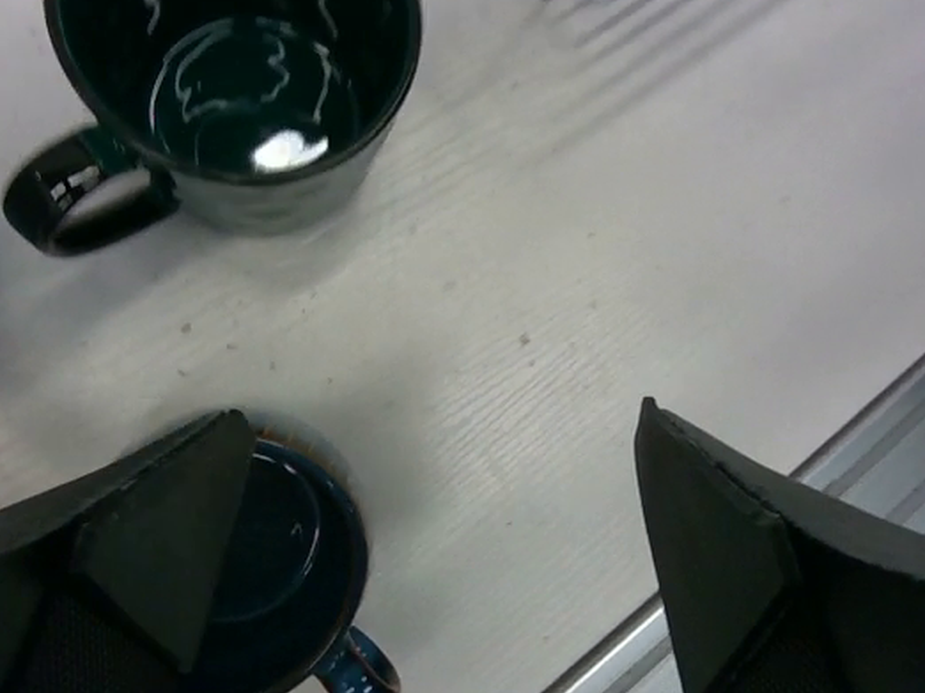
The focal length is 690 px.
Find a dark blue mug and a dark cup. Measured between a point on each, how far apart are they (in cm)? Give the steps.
Dark blue mug: at (280, 630), depth: about 22.2 cm
Dark cup: at (238, 50), depth: about 24.0 cm
Gap in the image plane: about 19.6 cm
Depth gap = 24.0 - 22.2 = 1.8 cm
Total distance = sqrt(gap in the image plane^2 + depth gap^2) = sqrt(19.6^2 + 1.8^2) = 19.7 cm
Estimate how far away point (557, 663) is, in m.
0.267
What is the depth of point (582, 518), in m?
0.273
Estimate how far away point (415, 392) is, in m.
0.259
